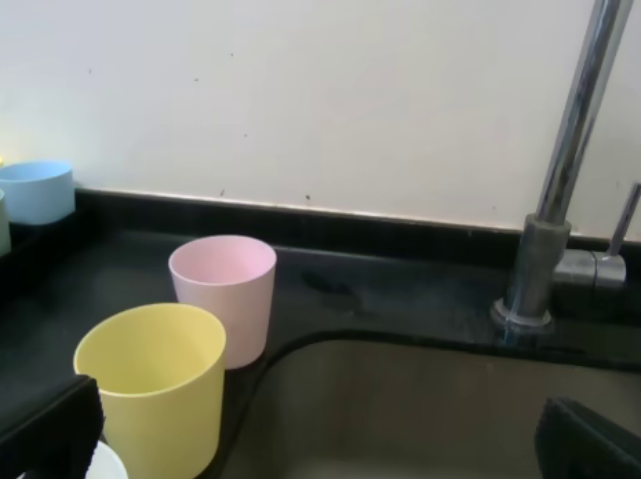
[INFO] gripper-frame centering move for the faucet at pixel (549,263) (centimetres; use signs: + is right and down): (19.1, 11.4)
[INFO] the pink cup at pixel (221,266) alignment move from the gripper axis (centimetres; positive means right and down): (-8.2, 10.4)
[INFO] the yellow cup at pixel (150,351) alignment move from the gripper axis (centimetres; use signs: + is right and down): (-10.5, 10.6)
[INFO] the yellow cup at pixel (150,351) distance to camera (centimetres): 27.3
